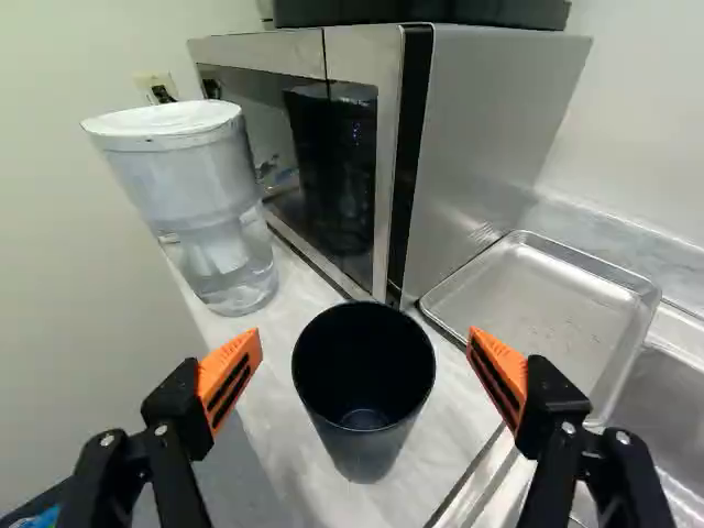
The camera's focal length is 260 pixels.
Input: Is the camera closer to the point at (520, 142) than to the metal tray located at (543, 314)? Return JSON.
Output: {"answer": true}
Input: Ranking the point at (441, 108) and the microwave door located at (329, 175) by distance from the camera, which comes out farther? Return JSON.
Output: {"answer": "microwave door located at (329, 175)"}
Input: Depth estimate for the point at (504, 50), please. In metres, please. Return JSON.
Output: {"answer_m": 0.219}
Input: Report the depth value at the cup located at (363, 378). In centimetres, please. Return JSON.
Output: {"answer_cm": 25.1}
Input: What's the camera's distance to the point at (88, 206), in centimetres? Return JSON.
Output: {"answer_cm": 52.7}
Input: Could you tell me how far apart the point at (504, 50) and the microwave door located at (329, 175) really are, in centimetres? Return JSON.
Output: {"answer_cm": 19.2}
